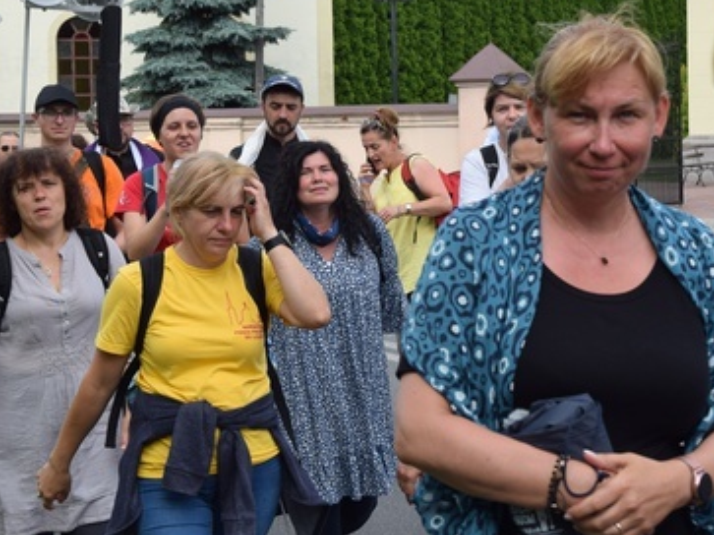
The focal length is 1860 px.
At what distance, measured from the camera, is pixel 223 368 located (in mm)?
5482

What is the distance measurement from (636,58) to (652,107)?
101mm

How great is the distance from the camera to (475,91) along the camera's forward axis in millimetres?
30819

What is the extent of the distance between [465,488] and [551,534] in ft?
0.57

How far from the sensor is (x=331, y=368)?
265 inches

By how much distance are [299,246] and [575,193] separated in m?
3.38

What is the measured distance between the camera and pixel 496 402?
3.39 m

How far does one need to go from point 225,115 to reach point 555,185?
33.6m

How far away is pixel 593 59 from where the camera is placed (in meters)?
3.50

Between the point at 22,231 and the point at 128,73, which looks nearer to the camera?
the point at 22,231

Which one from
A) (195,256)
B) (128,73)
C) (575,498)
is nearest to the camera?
(575,498)

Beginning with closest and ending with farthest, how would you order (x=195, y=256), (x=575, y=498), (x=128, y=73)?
(x=575, y=498) < (x=195, y=256) < (x=128, y=73)

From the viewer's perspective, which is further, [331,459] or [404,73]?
[404,73]

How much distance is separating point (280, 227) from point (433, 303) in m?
3.38

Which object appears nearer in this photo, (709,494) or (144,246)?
(709,494)

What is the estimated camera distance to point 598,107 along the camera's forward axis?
349cm

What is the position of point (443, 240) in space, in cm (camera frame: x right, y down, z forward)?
(16, -5, 346)

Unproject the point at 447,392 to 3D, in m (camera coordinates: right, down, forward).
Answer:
(0.16, 0.23, 3.37)

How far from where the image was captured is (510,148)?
8591mm

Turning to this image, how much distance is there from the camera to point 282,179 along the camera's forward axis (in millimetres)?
6789

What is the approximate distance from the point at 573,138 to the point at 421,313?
0.44 m

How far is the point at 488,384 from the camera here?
133 inches

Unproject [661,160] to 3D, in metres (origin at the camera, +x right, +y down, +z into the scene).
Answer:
(4.75, -1.67, 28.74)
